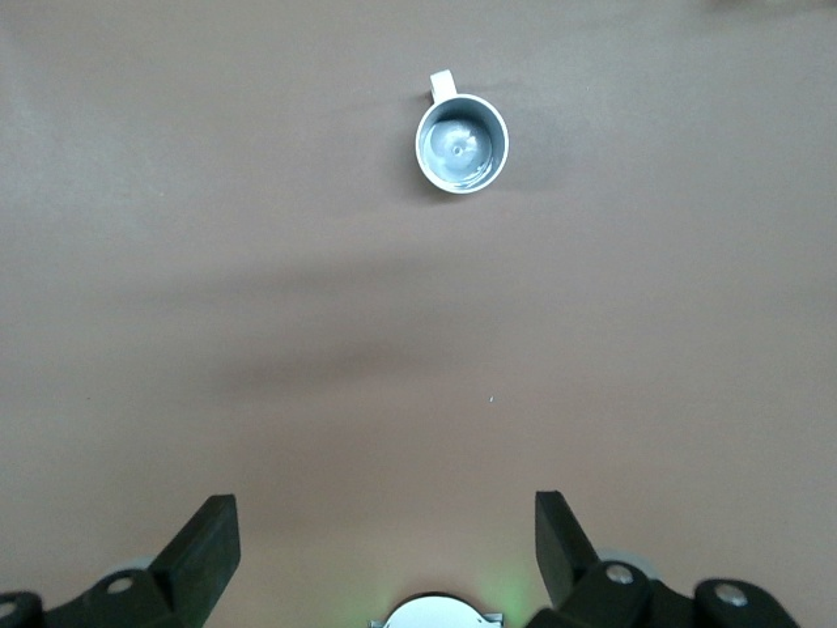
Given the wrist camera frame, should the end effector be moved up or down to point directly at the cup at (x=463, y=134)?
Up
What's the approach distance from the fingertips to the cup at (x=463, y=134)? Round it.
0.39 meters
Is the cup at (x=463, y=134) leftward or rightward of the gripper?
Right
